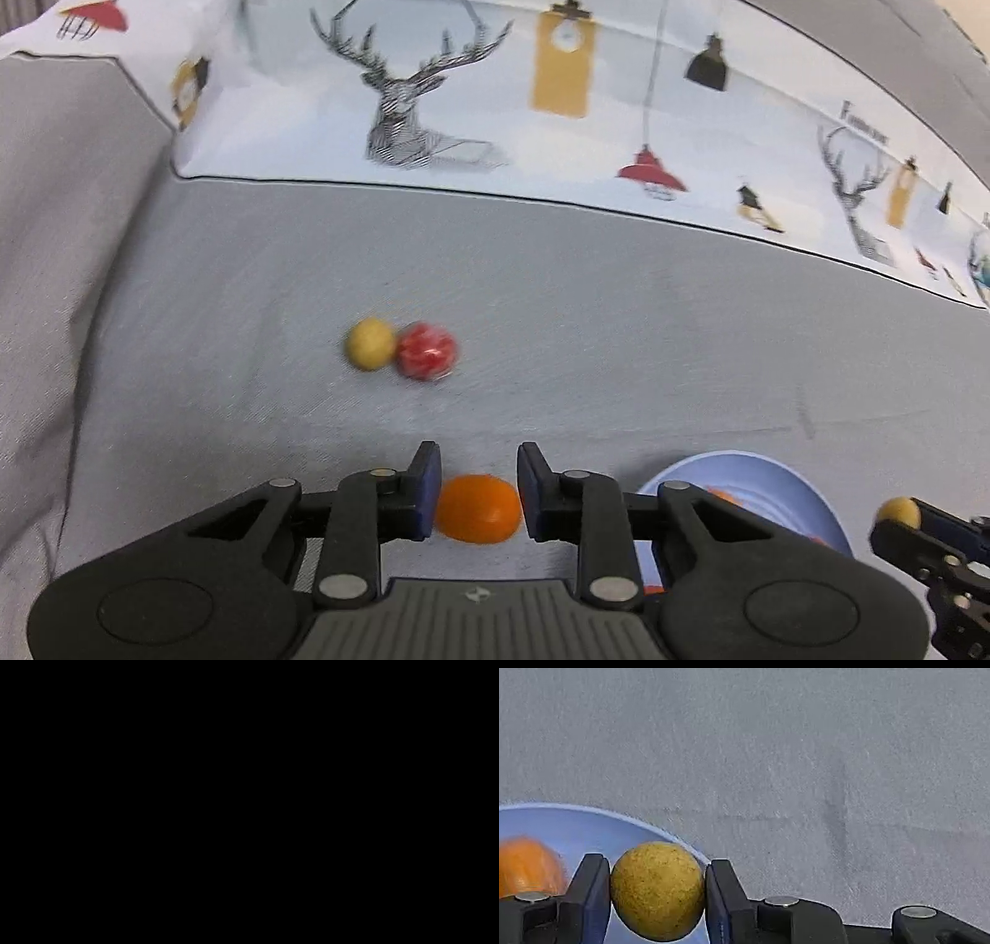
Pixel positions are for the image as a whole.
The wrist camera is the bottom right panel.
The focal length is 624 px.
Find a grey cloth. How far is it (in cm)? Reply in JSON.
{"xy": [913, 752], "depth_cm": 31.9}
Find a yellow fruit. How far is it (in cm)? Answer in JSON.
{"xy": [658, 889], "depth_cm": 13.1}
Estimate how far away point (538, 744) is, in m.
0.33
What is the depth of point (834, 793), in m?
0.30
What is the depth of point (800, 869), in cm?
27.3
